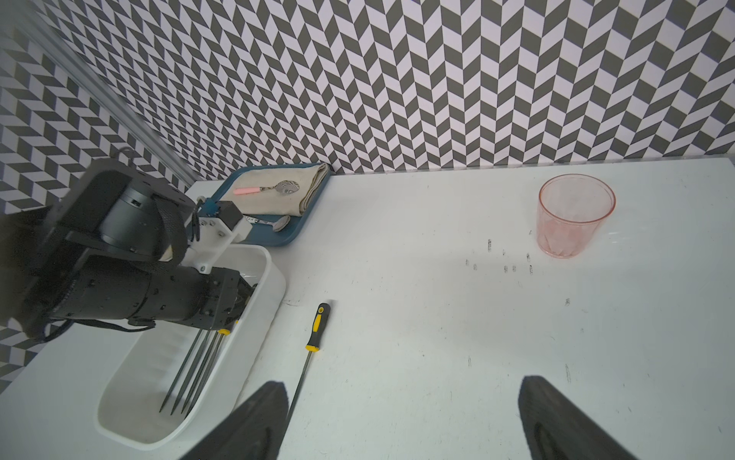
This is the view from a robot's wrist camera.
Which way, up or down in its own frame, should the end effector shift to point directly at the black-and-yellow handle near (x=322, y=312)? down
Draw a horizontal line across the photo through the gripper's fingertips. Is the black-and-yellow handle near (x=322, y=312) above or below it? above
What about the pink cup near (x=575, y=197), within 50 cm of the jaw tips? yes
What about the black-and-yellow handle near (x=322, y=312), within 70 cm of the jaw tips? yes
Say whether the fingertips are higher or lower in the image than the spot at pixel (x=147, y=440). higher
